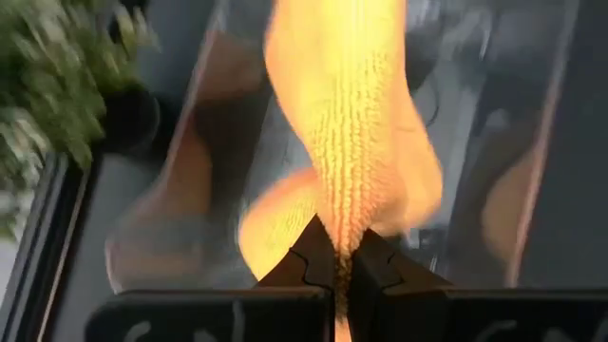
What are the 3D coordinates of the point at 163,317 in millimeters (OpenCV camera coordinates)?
(-17, 17, 35)

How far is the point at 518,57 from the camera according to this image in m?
0.219

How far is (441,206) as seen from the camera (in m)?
0.214

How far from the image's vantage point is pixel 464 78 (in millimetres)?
226

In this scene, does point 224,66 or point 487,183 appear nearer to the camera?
point 487,183

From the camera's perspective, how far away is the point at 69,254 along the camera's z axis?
276 millimetres

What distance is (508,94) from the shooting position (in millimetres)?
217

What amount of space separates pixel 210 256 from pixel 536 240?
234 millimetres

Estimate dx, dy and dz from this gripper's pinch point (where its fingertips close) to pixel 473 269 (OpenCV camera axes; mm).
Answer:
(99, 43, 90)

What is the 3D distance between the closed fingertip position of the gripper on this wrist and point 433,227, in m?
0.126

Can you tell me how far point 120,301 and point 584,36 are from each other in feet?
0.983

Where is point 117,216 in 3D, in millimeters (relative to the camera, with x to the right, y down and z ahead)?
(-169, 38, 272)

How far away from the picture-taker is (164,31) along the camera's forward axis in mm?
292

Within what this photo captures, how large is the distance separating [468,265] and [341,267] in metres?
0.159

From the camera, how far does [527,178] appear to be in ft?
0.677

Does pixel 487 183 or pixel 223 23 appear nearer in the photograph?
pixel 487 183

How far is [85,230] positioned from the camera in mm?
277

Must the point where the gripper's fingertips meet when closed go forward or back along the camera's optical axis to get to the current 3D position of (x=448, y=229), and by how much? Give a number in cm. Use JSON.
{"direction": "forward", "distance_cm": 9.8}

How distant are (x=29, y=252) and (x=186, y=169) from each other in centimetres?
15.3

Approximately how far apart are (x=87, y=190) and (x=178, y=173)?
0.096 metres

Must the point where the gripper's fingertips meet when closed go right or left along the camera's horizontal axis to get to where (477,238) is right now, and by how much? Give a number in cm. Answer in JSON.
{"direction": "right", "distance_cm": 10.4}

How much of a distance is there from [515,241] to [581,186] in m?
0.056

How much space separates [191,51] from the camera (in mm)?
281

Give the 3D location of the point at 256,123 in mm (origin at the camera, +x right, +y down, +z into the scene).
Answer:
(-41, -42, 256)
